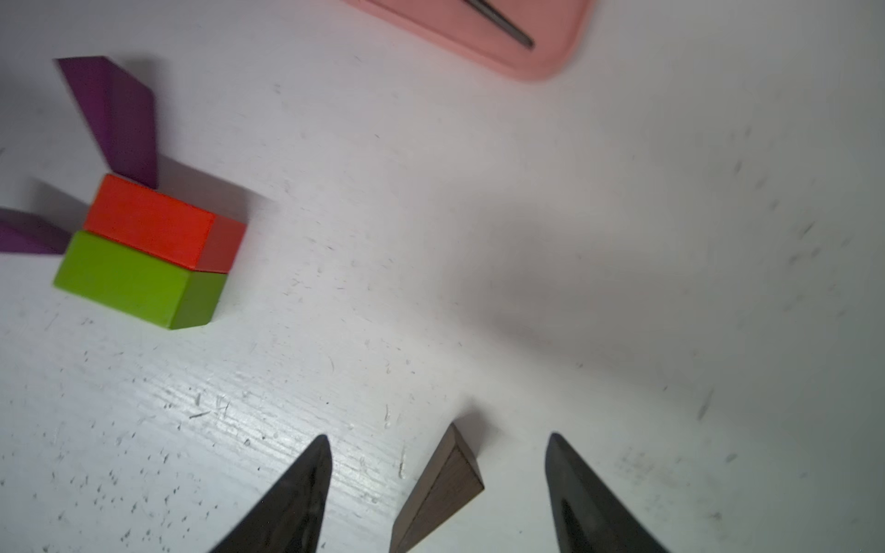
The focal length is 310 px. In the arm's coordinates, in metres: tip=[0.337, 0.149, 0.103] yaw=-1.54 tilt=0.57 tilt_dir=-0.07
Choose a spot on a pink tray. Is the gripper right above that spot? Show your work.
Pink tray: pixel (447, 21)
Spot straight below the gripper: (432, 379)
Offset right in the image ≈ 0.007 m
Offset up in the image ≈ 0.211 m
Image right, in the arm's axes = (cos(yaw), sin(yaw)) = (cos(-1.54), sin(-1.54)) = (0.031, -1.000)
Image up, in the arm's axes = (-sin(yaw), cos(yaw)) = (1.000, 0.031)
Move = offset right × image right + offset up × image up = 0.007 × (0.031, -1.000) + 0.211 × (1.000, 0.031) = (0.211, 0.000) m
New position = tip + move = (0.337, 0.149) + (0.211, 0.000) = (0.548, 0.149) m
Length of the move = √(0.211² + 0.000²) = 0.211 m
Lined up (within 0.02 m)? 0.211 ≥ 0.02, so no
